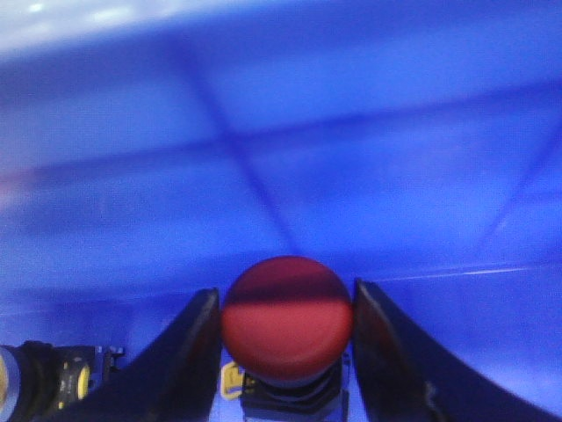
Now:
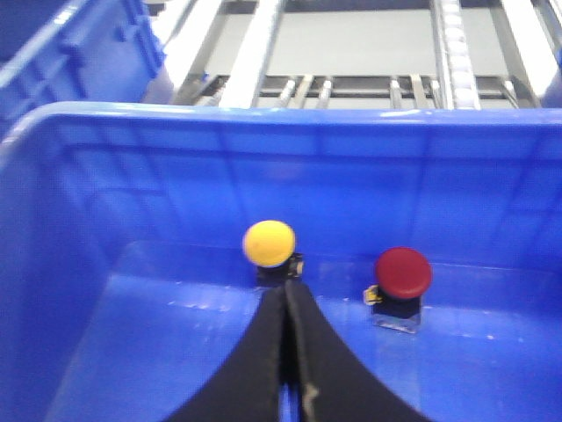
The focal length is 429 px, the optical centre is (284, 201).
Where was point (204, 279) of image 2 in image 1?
out of view
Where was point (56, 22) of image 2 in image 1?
out of view
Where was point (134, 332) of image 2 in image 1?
out of view
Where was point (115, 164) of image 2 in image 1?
out of view
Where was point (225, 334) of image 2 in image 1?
out of view
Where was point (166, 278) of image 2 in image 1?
out of view
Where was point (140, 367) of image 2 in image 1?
out of view
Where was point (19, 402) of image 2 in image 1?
out of view
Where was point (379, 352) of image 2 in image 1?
out of view
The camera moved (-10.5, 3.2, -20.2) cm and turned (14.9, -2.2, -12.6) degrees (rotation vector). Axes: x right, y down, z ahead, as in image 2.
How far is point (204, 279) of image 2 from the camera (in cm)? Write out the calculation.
Match in image 1: out of view, so can't triangulate
Depth by eye ≈ 37.7 cm
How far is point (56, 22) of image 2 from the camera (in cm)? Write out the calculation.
Match in image 1: out of view, so can't triangulate
Depth by eye ≈ 37.9 cm
